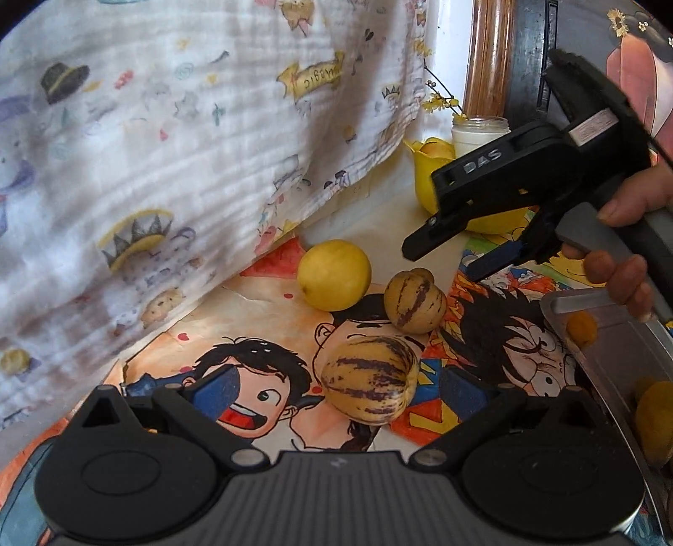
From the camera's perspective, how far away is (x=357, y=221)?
394 mm

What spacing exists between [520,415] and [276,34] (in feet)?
0.644

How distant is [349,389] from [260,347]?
0.088 m

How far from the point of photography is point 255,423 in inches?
6.48

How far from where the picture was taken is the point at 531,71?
0.500 m

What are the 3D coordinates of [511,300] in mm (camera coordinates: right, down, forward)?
(176, 10, 285)

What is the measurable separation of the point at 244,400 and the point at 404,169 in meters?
0.440

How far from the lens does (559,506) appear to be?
3.6cm

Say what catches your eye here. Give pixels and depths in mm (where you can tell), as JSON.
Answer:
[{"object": "patterned cloth", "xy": [168, 147], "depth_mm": 106}, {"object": "yellow lemon", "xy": [335, 274], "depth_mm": 227}, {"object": "metal tray", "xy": [610, 357]}, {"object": "smaller striped melon", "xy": [414, 300], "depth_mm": 214}, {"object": "large striped melon", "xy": [370, 380], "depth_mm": 146}]

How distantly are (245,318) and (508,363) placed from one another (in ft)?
0.685

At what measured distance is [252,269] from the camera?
0.265 metres

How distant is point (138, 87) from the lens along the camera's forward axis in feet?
0.262

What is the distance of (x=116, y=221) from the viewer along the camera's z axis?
0.098 meters

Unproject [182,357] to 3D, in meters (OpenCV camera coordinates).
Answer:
(-0.106, 0.045, 0.190)

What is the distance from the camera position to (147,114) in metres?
0.090

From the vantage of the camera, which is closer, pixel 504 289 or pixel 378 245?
pixel 504 289

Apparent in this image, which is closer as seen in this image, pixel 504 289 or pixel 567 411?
pixel 567 411
